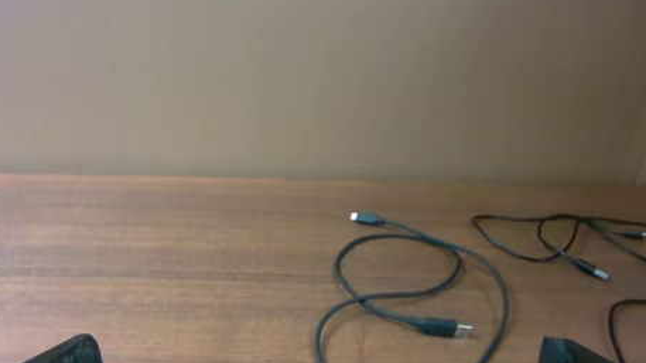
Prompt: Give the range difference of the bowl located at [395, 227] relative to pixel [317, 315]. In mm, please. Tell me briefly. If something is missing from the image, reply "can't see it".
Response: can't see it

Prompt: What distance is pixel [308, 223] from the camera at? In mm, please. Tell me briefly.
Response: It's 518 millimetres away.

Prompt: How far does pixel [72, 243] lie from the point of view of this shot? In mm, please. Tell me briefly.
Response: Roughly 464 millimetres.

